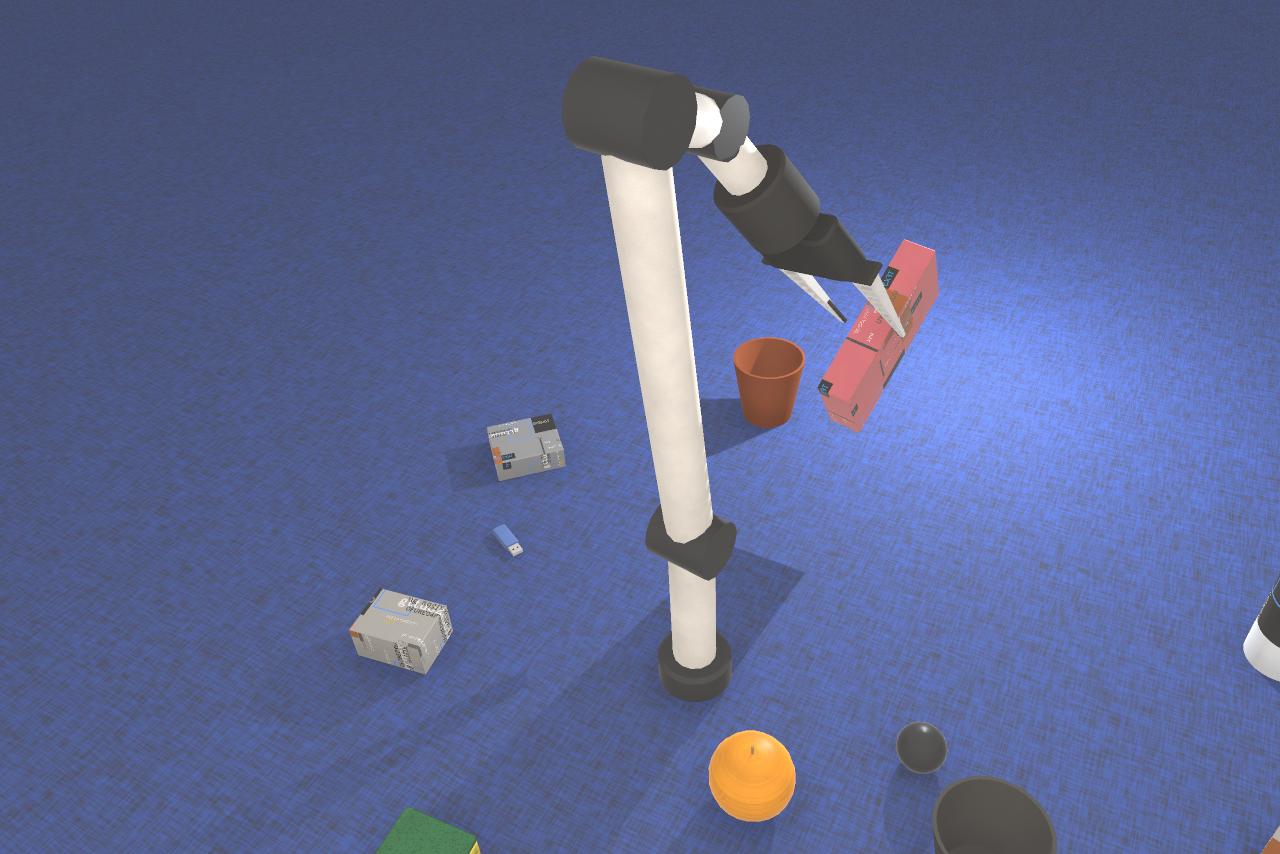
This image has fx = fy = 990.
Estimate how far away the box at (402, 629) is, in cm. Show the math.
Real span: about 8.9 cm
Edge pixels: (358, 617), (445, 642)
Apparent span = sqrt((445 - 358)^2 + (642 - 617)^2) = 91 px
Distance from the camera = focal length * real span / apparent span = 990 * 8.9 / 91 = 96.8 cm
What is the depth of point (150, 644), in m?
1.023
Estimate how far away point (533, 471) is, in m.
1.192
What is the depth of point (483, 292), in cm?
152.4
